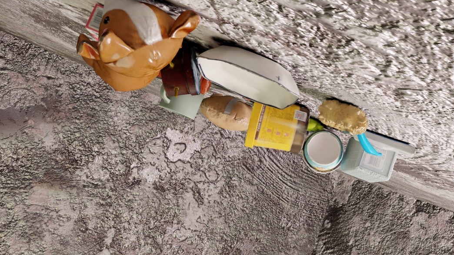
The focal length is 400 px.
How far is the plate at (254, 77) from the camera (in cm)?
64.6
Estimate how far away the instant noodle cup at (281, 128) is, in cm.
82.1
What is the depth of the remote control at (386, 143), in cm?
80.2
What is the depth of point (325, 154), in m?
0.902
